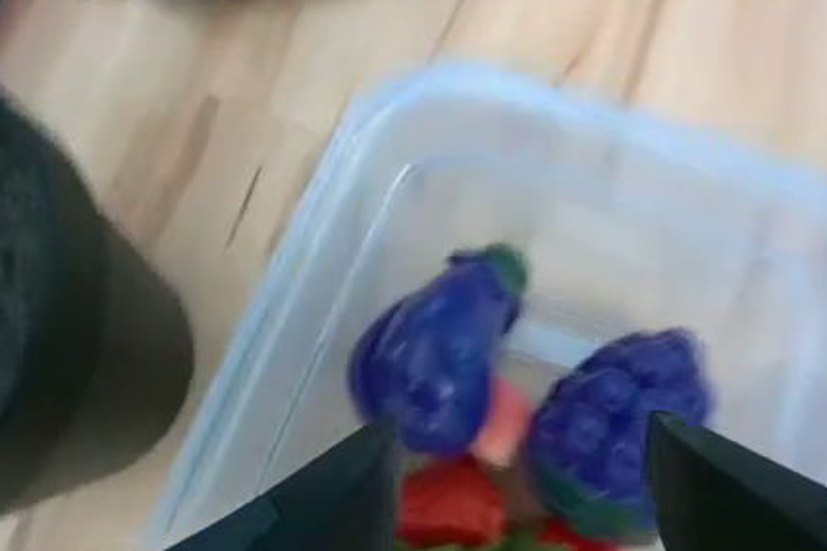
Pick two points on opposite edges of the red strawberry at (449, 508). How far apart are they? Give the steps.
Real span ≈ 2.1 cm
Edge pixels: (448, 463), (450, 544)
Apparent span = sqrt((450 - 448)^2 + (544 - 463)^2) = 81 px
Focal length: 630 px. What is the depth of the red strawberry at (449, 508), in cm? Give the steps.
Distance from the camera = focal length * real span / apparent span = 630 * 2.1 / 81 = 16.3 cm
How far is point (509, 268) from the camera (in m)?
0.18
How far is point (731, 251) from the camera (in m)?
0.21
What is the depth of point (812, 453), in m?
0.20
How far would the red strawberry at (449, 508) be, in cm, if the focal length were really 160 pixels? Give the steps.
Distance from the camera = focal length * real span / apparent span = 160 * 2.1 / 81 = 4.1 cm
